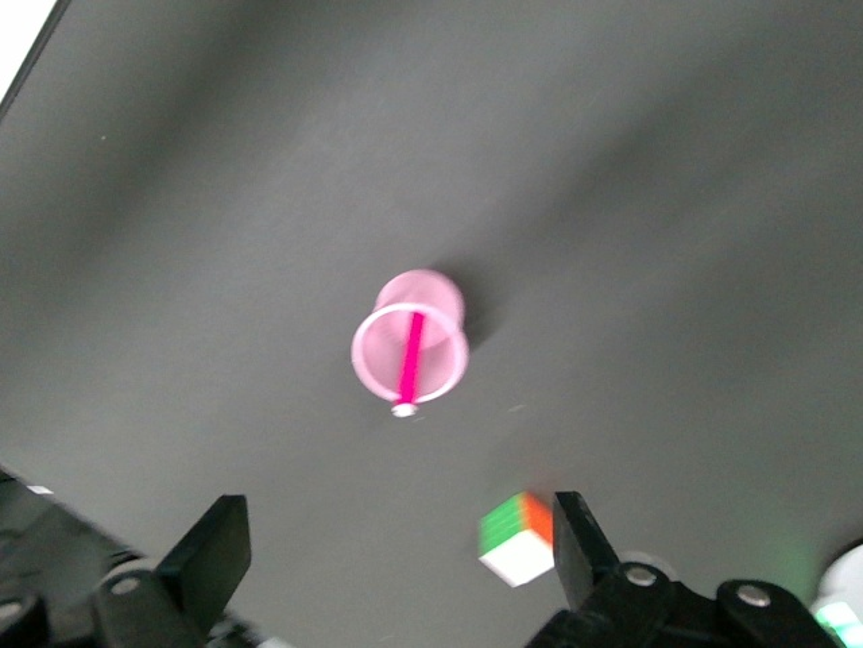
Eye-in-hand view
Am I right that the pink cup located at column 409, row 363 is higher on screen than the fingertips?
yes
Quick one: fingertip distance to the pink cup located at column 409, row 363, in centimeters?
28.0 cm
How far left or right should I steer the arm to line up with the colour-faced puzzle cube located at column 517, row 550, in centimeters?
9.7 cm to the right
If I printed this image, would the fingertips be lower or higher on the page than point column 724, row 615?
higher
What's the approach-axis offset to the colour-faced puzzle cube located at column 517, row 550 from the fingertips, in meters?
0.377 m
